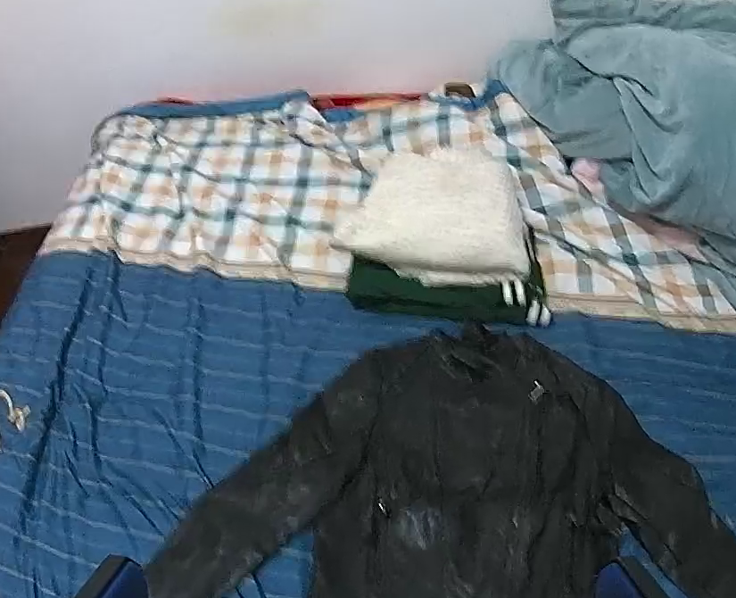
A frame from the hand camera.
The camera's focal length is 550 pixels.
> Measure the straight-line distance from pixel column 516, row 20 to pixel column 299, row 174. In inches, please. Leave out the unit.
30.0
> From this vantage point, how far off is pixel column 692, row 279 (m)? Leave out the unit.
1.051
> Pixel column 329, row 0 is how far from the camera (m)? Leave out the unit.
1.389
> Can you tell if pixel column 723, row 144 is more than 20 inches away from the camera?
Yes
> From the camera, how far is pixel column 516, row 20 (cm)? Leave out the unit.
138.0
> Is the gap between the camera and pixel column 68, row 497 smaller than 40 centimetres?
No
